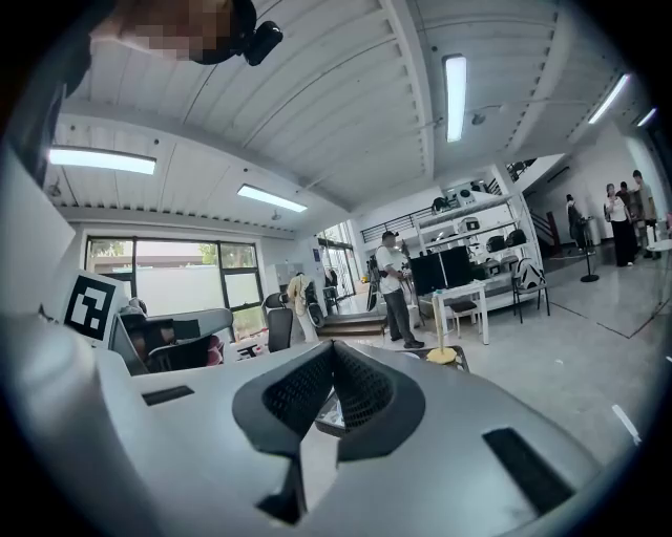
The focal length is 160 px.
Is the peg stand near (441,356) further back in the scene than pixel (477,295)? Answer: no
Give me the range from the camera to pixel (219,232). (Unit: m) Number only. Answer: 2.78
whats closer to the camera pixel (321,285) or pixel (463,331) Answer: pixel (463,331)
